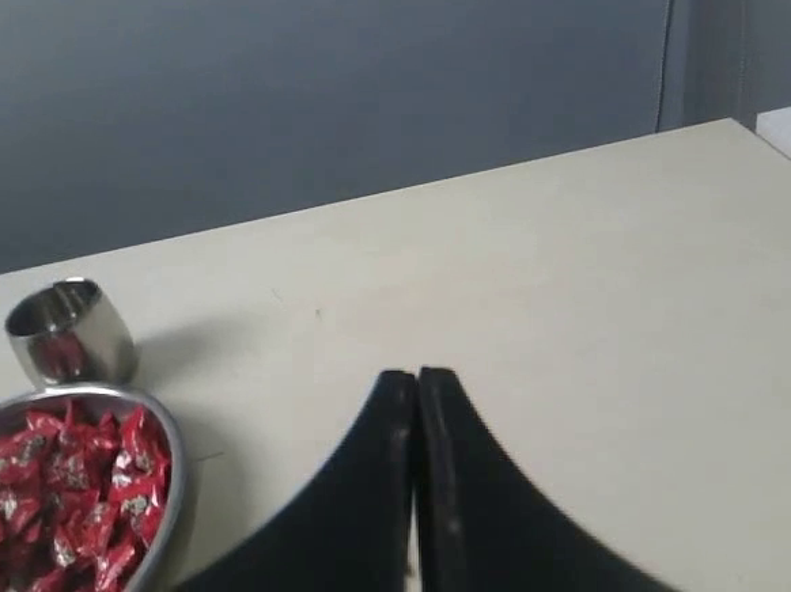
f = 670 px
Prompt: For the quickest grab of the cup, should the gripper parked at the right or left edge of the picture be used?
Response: left

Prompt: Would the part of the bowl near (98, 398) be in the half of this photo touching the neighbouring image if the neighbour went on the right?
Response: no

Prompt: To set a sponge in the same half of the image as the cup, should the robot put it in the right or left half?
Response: left

